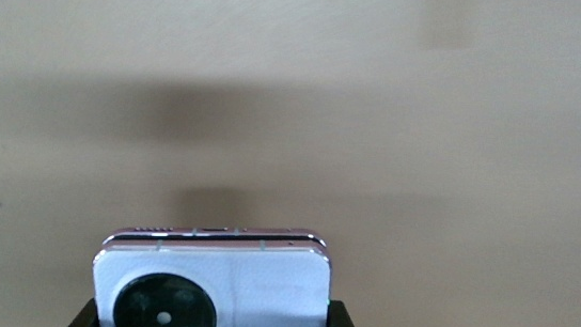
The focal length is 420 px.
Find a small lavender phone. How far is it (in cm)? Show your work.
Pixel: (214, 312)
Endpoints: (99, 318), (326, 318)
Span in the image = 326 - 99 = 227 px
Actual span ≈ 7.3 cm
Distance = focal length · actual span / span in the image = 420 · 7.3 / 227 = 13.5 cm
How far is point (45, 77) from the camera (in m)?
0.201
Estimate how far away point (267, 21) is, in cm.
19.8
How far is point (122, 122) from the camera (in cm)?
20.8
